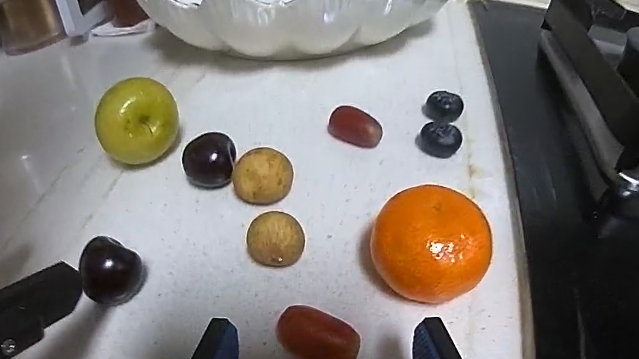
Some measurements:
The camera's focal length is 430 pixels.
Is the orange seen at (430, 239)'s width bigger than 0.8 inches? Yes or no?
yes
